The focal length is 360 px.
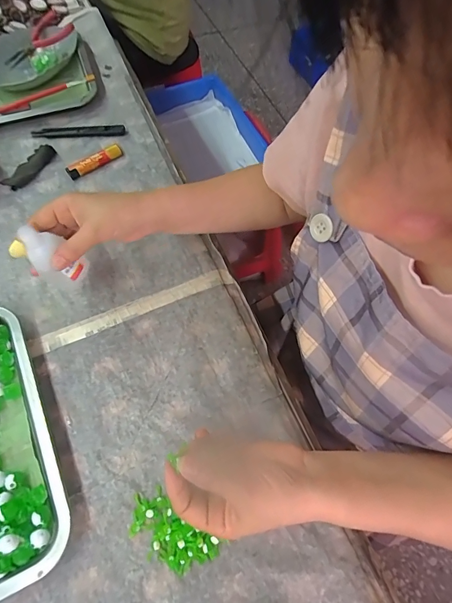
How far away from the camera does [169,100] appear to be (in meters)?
0.950

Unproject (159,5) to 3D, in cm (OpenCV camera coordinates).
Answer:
(-16.4, -72.6, 89.6)

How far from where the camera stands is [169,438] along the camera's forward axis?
35.3 centimetres

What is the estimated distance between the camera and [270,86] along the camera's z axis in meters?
1.683

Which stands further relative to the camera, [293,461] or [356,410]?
[356,410]

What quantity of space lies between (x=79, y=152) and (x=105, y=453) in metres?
0.412

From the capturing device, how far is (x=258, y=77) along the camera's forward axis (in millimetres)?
1697

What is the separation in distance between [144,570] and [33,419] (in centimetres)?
17.2

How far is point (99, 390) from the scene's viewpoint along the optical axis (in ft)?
1.223

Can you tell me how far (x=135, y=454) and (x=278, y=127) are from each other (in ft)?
4.993

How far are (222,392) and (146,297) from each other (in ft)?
0.464

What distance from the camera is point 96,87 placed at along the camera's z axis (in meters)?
0.554

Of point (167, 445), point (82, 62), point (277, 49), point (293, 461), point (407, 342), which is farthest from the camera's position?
point (277, 49)

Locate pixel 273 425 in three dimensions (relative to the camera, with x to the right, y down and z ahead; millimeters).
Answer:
(47, 121, 355)

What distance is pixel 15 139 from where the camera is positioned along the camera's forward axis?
0.524 m

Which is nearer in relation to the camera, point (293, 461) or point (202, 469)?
point (202, 469)

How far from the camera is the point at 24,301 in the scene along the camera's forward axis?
1.373 feet

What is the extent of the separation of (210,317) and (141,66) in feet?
2.891

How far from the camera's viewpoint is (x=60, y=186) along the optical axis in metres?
0.490

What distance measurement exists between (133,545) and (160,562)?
2.8 cm

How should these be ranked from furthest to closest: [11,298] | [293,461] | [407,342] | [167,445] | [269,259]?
[269,259], [11,298], [167,445], [293,461], [407,342]

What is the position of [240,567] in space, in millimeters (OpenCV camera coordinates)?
(12, 225, 308)

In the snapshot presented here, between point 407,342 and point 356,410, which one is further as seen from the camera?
point 356,410
